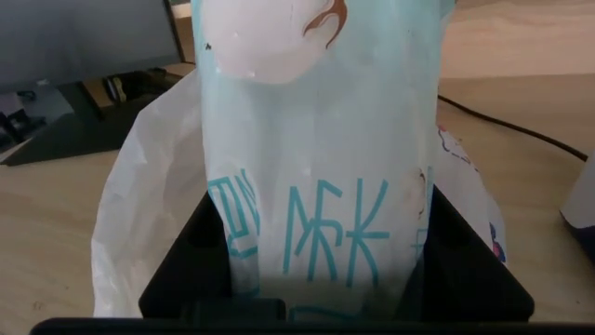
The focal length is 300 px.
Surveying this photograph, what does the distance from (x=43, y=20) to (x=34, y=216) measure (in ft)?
1.033

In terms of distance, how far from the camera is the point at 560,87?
42.2 centimetres

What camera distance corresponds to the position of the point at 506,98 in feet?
1.419

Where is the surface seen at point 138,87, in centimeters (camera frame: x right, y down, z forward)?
(-35.0, -18.2, 68.1)

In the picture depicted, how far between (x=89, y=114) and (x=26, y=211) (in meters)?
0.241

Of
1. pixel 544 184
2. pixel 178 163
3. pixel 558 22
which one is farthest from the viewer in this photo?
pixel 558 22

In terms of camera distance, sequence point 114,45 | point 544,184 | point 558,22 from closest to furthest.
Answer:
point 544,184 < point 558,22 < point 114,45

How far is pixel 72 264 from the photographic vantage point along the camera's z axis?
0.316m

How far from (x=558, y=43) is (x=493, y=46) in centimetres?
7.5

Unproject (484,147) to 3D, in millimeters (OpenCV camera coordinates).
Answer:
(221, -25, 351)

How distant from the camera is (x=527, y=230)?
0.829ft

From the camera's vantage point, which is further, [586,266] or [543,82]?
[543,82]

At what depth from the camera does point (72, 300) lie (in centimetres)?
28.1

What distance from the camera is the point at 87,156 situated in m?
0.511

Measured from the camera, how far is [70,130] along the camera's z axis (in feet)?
1.930

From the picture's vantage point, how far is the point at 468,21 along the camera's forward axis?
0.424 metres

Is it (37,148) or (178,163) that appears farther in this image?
(37,148)

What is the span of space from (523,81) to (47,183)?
0.729 m

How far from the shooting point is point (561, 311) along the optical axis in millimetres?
200

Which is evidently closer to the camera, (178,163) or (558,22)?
(178,163)

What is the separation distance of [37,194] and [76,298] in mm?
250

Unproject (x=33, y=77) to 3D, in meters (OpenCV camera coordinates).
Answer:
(-0.452, -0.158, 0.525)

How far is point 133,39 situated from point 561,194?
586mm
